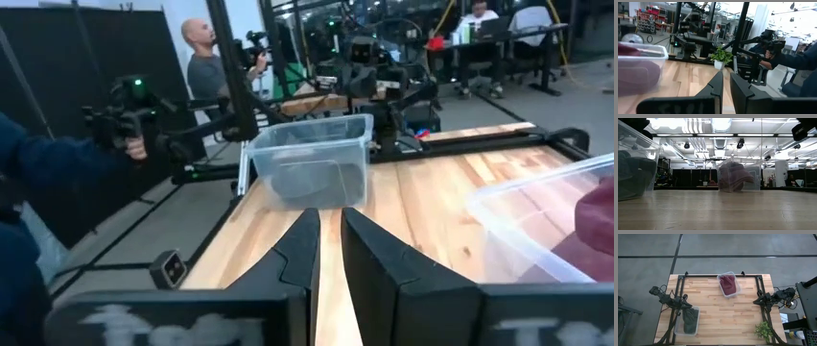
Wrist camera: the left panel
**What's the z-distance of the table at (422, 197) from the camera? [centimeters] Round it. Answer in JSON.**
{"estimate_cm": 62}

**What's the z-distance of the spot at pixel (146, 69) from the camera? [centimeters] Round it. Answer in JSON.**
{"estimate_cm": 287}

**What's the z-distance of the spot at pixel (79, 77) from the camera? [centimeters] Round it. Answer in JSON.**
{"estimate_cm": 229}

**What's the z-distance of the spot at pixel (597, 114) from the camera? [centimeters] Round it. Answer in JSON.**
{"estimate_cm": 298}

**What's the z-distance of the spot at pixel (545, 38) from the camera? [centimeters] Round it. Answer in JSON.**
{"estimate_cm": 404}

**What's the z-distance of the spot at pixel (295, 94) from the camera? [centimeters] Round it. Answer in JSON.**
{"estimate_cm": 202}

